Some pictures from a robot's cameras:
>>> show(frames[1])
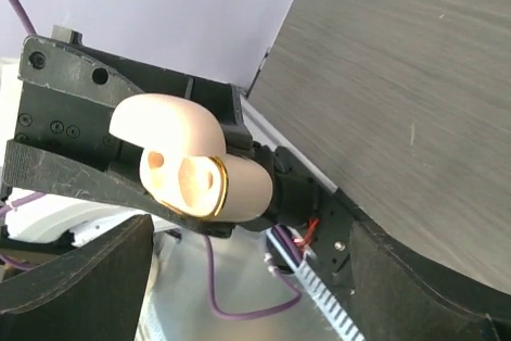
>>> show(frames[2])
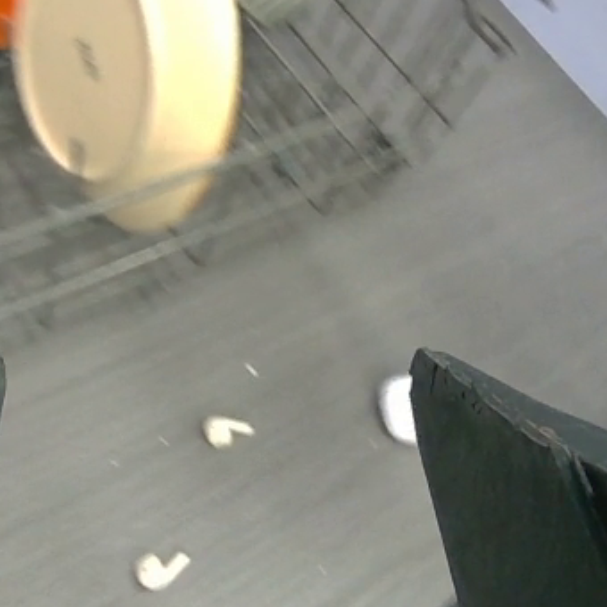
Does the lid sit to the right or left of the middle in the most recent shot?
left
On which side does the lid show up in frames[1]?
left
